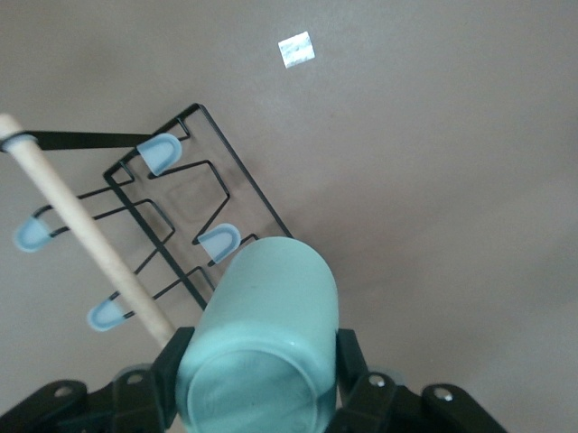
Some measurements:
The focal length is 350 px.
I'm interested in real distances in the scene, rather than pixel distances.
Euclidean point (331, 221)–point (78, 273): 302 millimeters
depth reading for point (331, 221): 367 millimeters
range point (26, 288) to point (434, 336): 483 millimeters
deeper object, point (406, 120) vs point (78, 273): Point (78, 273)
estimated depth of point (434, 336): 386 millimeters
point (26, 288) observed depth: 419 millimeters
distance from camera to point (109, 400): 110 millimeters
